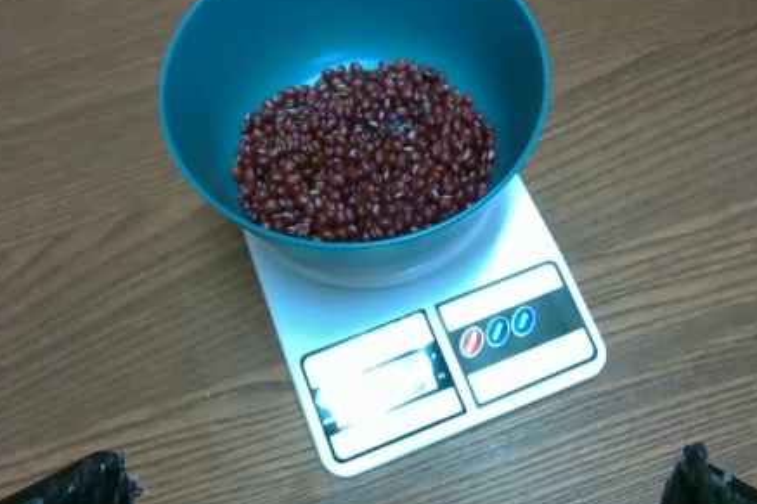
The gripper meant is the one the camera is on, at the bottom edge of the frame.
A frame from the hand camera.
by how far is the bowl located at (187, 61) above or below the gripper axis in the wrist cam image
5.2 cm up
camera to the scale located at (560, 271) distance pls
about 29.5 cm
What's the left-right separation from the fingertips to the scale located at (560, 271)?
8.1 cm right
The bowl located at (187, 61) — how far ahead of the fingertips along the approach axis?
about 20.2 cm
Looking at the image, is the bowl located at (187, 61) situated on the gripper's left or right?
left
